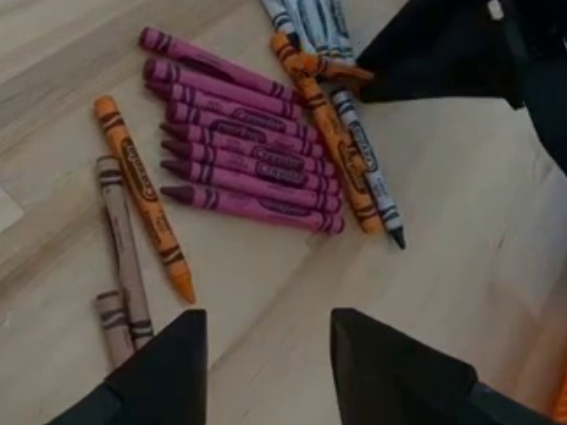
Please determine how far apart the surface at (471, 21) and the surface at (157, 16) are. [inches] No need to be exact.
6 inches.

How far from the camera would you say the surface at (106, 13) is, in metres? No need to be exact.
0.25 metres.

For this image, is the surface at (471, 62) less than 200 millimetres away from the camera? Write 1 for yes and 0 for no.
0

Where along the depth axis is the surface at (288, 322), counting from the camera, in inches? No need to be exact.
10 inches.

